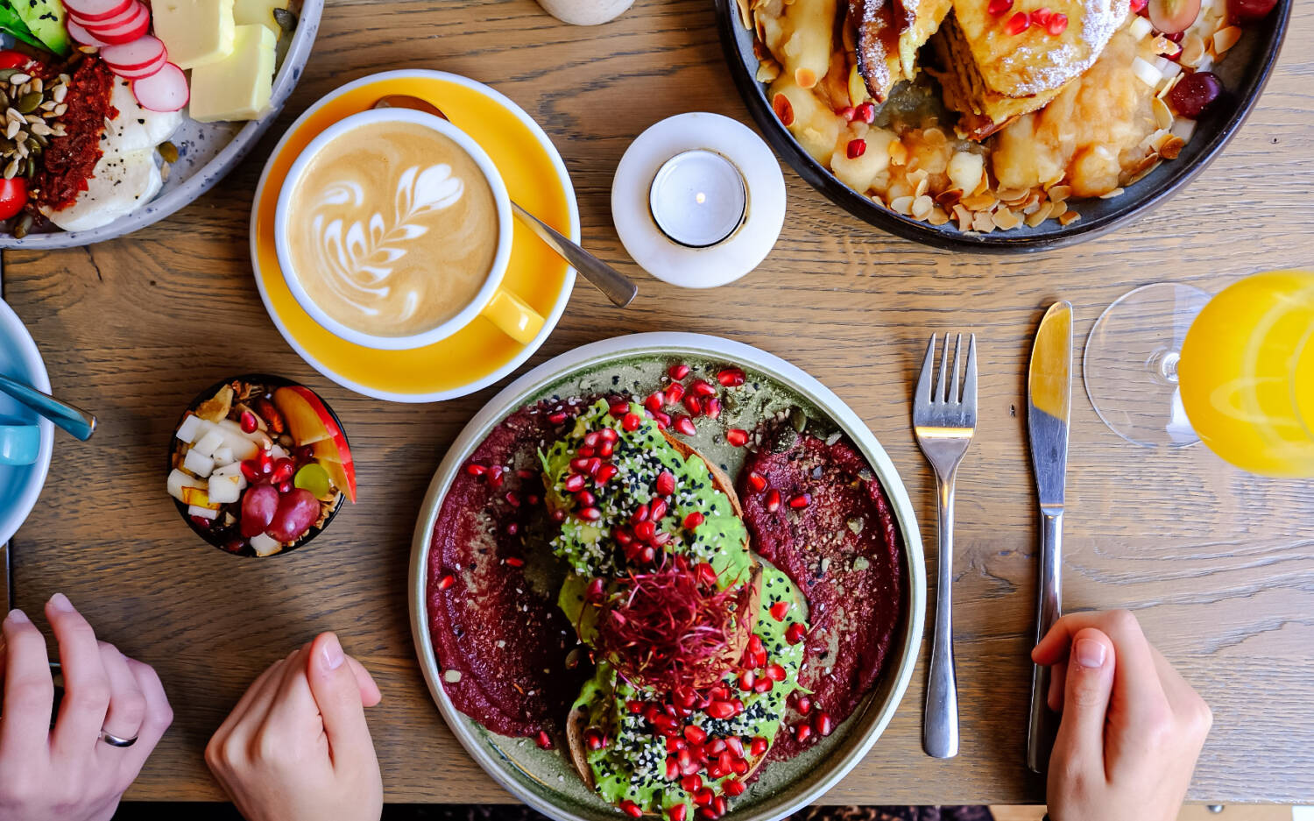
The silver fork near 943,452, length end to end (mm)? It measures roughly 206 millimeters.
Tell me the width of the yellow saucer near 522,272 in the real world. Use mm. Looks like 151 millimeters.
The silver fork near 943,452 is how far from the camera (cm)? It's about 48.2 centimeters away.
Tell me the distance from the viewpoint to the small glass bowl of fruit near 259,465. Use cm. 44.7 centimeters from the camera.
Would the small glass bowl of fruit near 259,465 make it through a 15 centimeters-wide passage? Yes.
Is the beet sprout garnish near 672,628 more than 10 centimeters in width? No.
